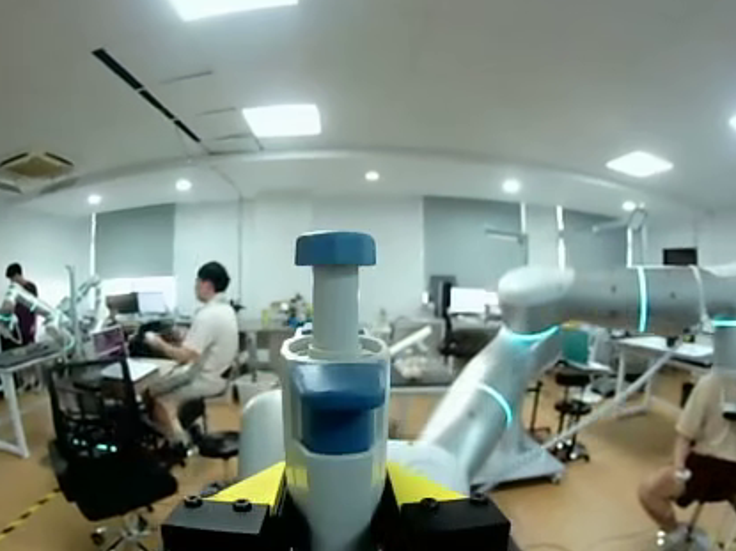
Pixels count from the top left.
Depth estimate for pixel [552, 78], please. around 2.10 meters
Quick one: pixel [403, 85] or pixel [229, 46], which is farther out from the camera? pixel [403, 85]
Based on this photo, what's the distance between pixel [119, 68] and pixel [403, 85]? around 1.91 meters
